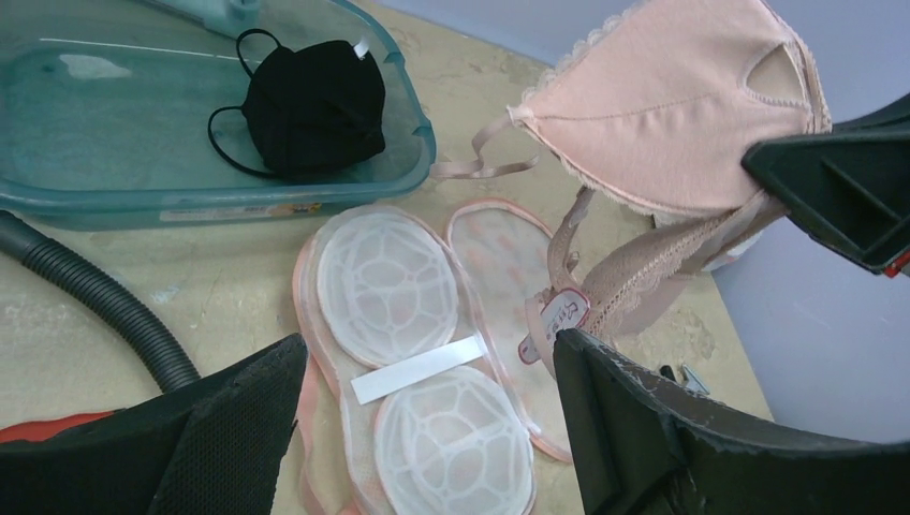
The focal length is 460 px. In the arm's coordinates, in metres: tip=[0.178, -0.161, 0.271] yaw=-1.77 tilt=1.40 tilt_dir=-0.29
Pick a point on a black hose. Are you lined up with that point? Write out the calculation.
Black hose: pixel (27, 246)
Going straight down, the gripper lands at: (286, 456)
Error right in the image ≈ -0.194 m
Error up in the image ≈ 0.113 m
Image right, in the arm's axes = (cos(yaw), sin(yaw)) = (cos(-1.77), sin(-1.77)) = (-0.198, -0.980)
Image up, in the arm's axes = (-sin(yaw), cos(yaw)) = (0.980, -0.198)
Move = error right × image right + error up × image up = -0.194 × (-0.198, -0.980) + 0.113 × (0.980, -0.198) = (0.149, 0.168) m
Target = tip + move = (0.178, -0.161) + (0.149, 0.168) = (0.327, 0.007) m
Distance to move = √(0.149² + 0.168²) = 0.225 m
Lined up (within 0.02 m)? 0.225 ≥ 0.02, so no
